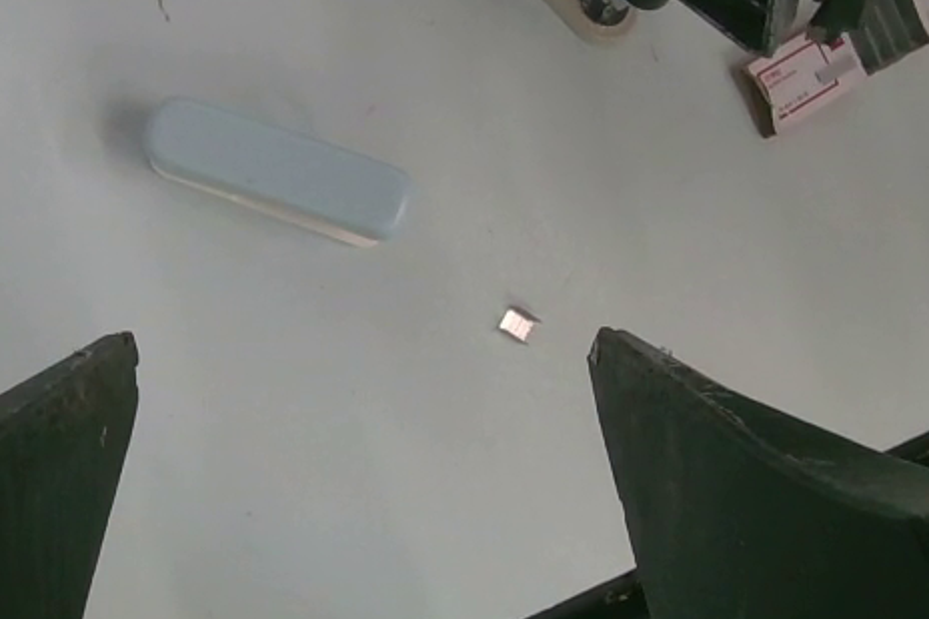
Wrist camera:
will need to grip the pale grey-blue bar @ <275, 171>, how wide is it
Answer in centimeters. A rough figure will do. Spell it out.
Three centimetres.
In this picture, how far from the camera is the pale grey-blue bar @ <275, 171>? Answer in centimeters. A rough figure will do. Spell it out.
Twenty-nine centimetres.
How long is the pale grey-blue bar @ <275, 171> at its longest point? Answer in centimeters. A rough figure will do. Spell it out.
Ten centimetres.
